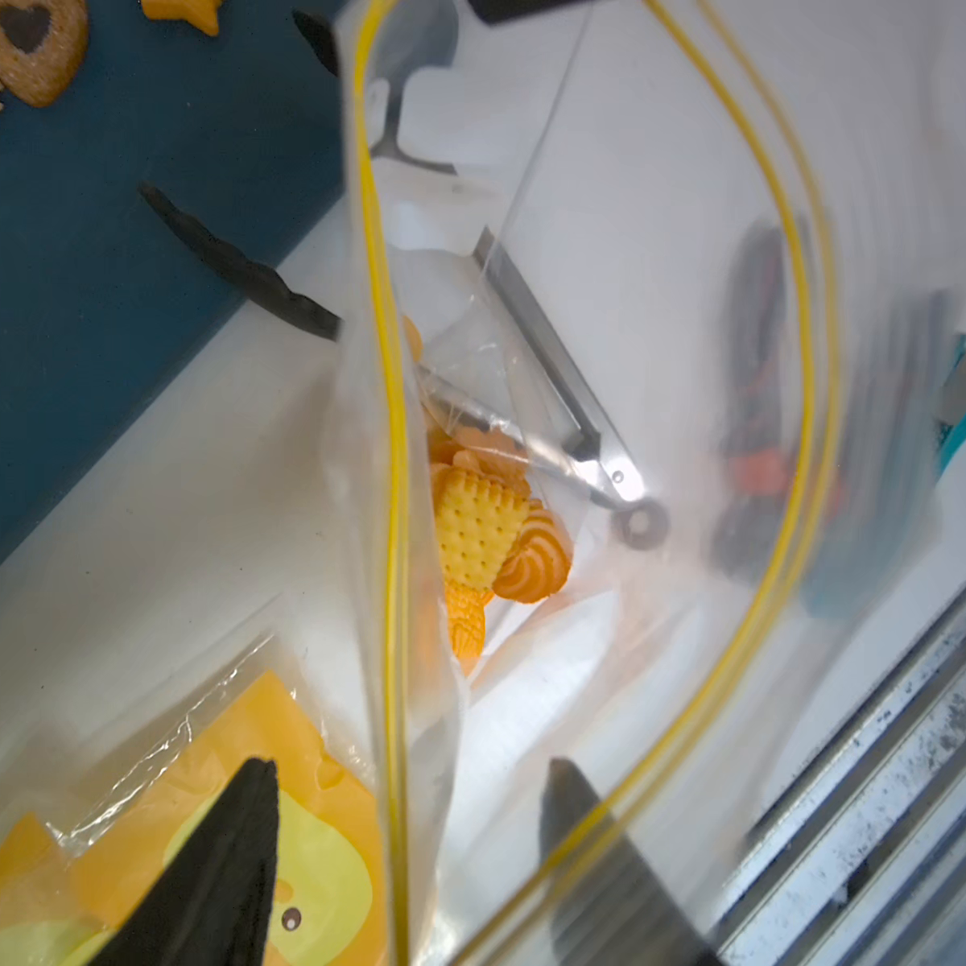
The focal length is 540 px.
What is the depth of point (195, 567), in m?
0.23
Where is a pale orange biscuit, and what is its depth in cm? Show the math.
Location: (534, 575)
Edge pixels: (520, 602), (557, 520)
Apparent span = √((557 - 520)² + (602 - 520)²) = 90 px
Actual span ≈ 3.4 cm
Depth = focal length · actual span / apparent span = 540 · 3.4 / 90 = 20.4 cm
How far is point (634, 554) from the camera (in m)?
0.24
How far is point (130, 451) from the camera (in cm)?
23.2
